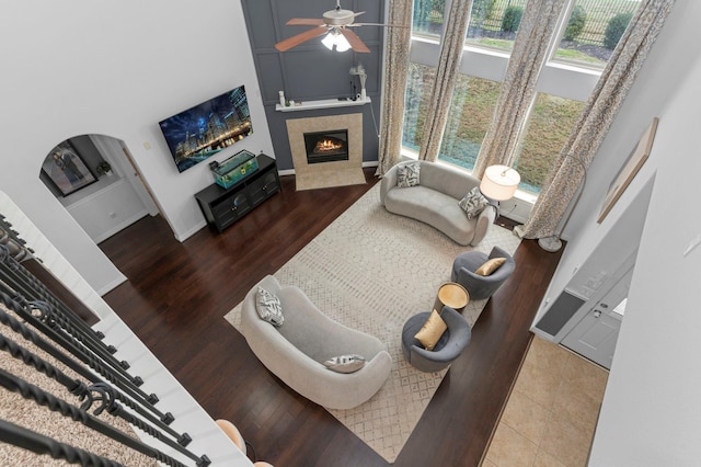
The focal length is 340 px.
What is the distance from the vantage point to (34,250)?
1721 mm

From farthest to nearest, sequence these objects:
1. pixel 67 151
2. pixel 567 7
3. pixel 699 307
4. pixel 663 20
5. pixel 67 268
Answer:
pixel 67 151 → pixel 567 7 → pixel 663 20 → pixel 67 268 → pixel 699 307

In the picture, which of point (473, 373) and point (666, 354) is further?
point (473, 373)

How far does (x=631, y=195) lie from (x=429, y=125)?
3683 millimetres

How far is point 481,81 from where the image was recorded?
557cm

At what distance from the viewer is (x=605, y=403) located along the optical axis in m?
1.71

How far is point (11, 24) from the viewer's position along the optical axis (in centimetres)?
353

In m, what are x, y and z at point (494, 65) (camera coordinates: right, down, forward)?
(2.20, -2.56, 5.18)

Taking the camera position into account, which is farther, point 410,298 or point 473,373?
point 410,298

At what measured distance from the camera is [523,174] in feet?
19.6

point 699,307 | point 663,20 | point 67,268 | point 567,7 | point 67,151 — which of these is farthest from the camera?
point 67,151

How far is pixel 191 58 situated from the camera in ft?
16.8

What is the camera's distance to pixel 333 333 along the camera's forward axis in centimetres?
421

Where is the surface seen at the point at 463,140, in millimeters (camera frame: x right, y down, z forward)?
(2144, -1751, 6430)

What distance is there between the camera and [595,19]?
4.32m

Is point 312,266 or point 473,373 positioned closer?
point 473,373

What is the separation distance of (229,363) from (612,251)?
4616 mm

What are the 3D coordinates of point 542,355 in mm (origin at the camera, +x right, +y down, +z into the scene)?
(2516, 1598, 4449)

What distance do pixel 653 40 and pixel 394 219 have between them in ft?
13.4

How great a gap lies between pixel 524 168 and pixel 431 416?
14.2 feet

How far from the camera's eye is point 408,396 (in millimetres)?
4117

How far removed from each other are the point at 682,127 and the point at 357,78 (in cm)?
499

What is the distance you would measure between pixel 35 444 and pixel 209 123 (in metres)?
5.88
